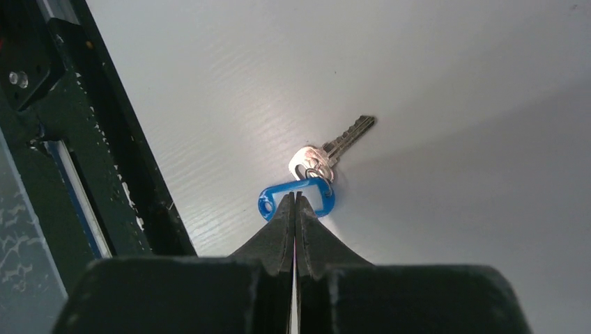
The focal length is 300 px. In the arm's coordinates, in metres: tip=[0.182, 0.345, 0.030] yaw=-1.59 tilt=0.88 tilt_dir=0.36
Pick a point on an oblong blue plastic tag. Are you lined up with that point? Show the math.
Oblong blue plastic tag: pixel (314, 184)
Where the gripper would land if lowered vertically: (309, 194)
Offset right in the picture ~ 0.005 m
Offset up in the picture ~ 0.006 m
Picture right, in the arm's axes = (cos(yaw), sin(yaw)) = (cos(-1.59), sin(-1.59)) = (-0.019, -1.000)
Picture up, in the arm's axes = (-sin(yaw), cos(yaw)) = (1.000, -0.019)
Move = offset right * picture right + offset up * picture up = 0.005 * (-0.019, -1.000) + 0.006 * (1.000, -0.019) = (0.006, -0.005) m
Target = tip + move = (0.182, 0.345) + (0.006, -0.005) = (0.188, 0.340) m
Distance to move = sqrt(0.006**2 + (-0.005)**2) = 0.008 m
Lined up (within 0.02 m)? 0.008 < 0.02, so yes
